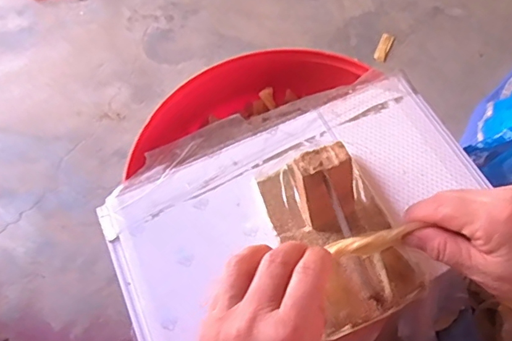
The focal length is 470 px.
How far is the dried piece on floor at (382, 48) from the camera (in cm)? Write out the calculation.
Endpoints: (389, 34), (377, 62)
Actual size ≈ 6.1 cm
Size in the image = sqrt((389 - 377)^2 + (62 - 34)^2) = 30 px
Distance from the camera = focal length * actual size / size in the image = 470 * 6.1 / 30 = 95.6 cm
